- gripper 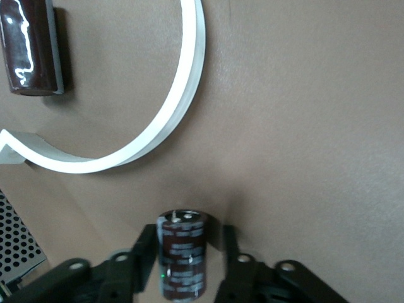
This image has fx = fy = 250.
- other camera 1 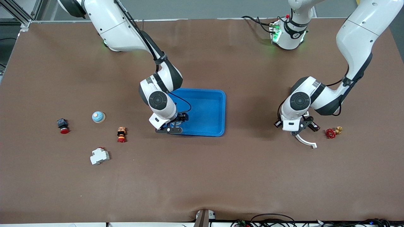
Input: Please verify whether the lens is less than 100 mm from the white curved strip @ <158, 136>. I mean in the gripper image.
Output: no
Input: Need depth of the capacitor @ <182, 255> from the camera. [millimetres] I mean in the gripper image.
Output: 135
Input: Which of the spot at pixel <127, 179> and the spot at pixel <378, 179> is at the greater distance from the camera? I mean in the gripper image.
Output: spot at pixel <127, 179>
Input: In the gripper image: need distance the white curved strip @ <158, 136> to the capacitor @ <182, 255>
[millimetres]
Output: 68
